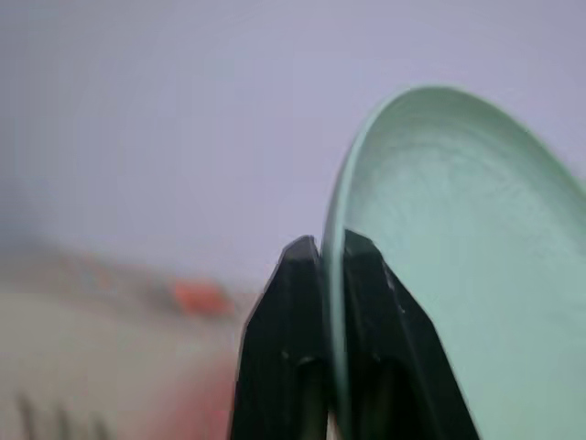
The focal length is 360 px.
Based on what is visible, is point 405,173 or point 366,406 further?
point 405,173

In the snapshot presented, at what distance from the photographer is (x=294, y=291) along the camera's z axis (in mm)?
67

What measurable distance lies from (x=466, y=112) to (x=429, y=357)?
0.420 ft

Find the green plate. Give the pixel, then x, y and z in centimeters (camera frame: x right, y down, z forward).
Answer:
[439, 266], at (5.5, 1.7, 13.1)

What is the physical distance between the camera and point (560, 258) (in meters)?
0.177

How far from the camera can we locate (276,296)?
0.218ft

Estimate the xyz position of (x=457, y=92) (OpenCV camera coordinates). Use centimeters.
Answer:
(7.1, -5.3, 15.0)

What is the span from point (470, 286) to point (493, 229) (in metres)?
0.036

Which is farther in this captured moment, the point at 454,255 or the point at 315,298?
the point at 454,255

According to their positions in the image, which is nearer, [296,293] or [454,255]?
[296,293]

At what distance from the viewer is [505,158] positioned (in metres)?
0.170

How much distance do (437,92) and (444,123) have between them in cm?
1.3

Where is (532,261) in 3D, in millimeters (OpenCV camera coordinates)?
(114, 20, 167)

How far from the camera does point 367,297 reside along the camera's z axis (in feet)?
0.224

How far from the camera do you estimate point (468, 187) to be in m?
0.153

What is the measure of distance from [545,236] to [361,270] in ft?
0.505

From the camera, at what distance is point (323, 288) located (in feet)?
0.229

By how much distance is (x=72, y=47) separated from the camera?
2.749 ft
